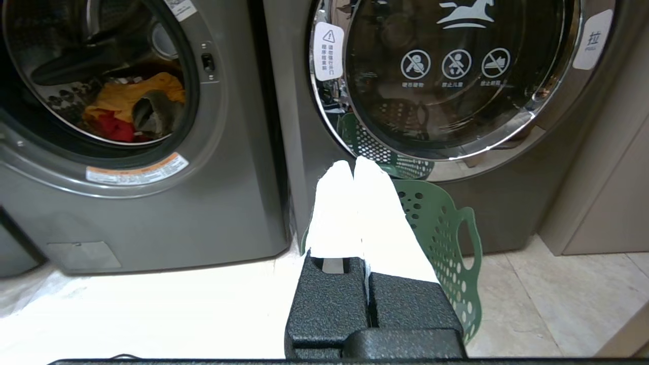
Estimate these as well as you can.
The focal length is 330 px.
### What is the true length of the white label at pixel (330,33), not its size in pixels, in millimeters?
93 mm.

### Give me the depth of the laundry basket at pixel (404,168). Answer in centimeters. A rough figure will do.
72 cm.

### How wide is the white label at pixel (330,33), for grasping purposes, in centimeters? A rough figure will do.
5 cm.

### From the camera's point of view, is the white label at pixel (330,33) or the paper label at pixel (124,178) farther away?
The paper label.

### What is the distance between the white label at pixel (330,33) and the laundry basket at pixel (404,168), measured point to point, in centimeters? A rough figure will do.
32 cm.

